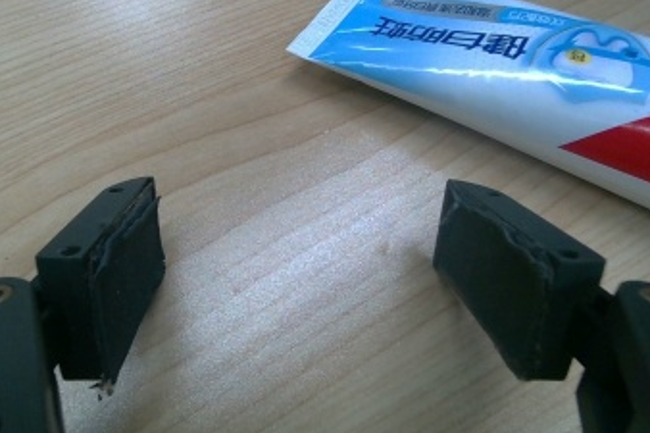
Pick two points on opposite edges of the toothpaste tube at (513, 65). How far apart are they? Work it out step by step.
Physical size ≈ 4.0 cm
Endpoints: (484, 133), (539, 6)
Size in pixels = √((539 − 484)² + (133 − 6)²) = 138 px
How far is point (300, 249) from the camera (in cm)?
10.9
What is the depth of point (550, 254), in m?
0.067
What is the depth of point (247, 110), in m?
0.128
